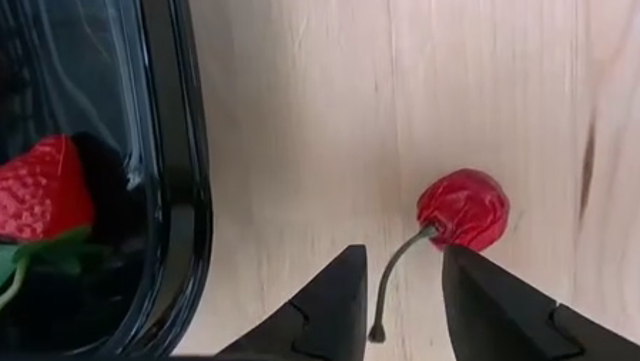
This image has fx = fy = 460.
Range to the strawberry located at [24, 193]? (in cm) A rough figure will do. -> 13 cm
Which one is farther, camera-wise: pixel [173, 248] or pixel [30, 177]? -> Pixel [30, 177]
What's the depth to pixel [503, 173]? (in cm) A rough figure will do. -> 12 cm
